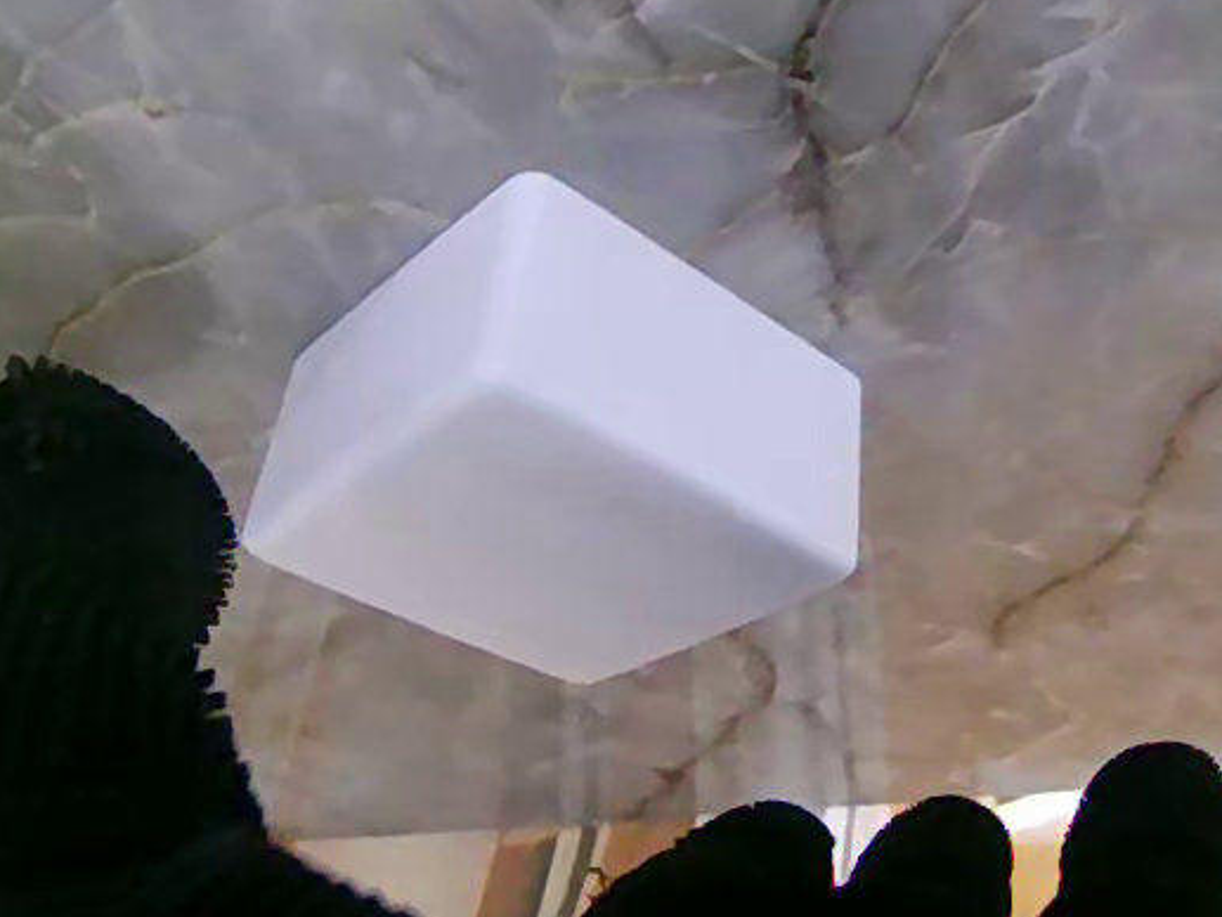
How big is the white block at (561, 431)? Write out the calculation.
Physical size ≈ 7.6 cm
Opposite edges: (320, 334), (860, 552)
Size in the image = √((860 - 320)² + (552 - 334)²) = 582 px
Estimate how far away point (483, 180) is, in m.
0.151
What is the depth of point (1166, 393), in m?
0.180
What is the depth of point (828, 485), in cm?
16.6
